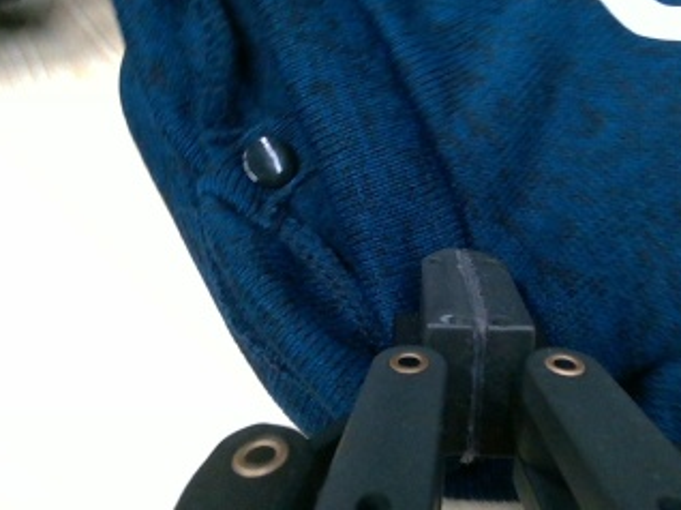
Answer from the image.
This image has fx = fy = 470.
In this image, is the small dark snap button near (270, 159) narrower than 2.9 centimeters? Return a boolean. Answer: true
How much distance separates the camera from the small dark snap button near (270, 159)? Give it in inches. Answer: 4.9 inches
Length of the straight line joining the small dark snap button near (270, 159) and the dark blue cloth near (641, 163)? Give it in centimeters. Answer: 9.8 centimeters
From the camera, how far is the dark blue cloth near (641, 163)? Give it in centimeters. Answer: 12.1 centimeters
